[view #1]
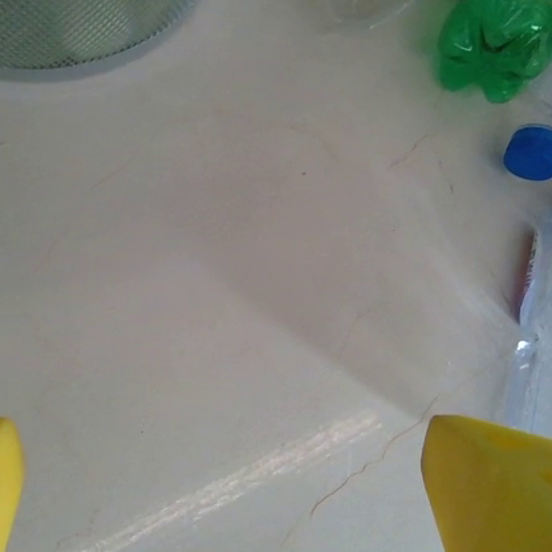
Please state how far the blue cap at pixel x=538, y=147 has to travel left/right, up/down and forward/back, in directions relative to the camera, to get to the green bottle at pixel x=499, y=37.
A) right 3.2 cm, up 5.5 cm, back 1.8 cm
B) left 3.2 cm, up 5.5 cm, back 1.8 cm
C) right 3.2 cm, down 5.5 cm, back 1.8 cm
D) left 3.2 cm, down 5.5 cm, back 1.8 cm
B)
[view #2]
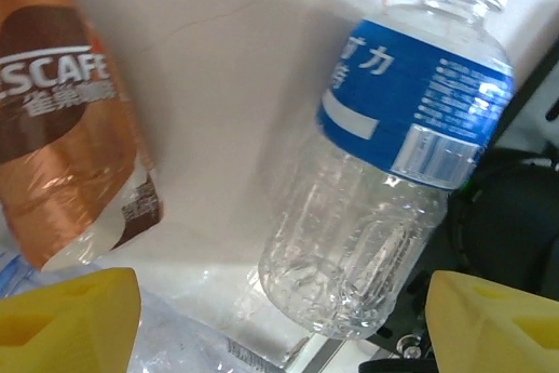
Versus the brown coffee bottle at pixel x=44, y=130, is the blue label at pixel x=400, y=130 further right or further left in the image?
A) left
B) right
B)
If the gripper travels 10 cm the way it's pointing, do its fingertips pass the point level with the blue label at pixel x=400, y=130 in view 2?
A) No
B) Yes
B)
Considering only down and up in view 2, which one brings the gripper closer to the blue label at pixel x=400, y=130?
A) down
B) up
B)
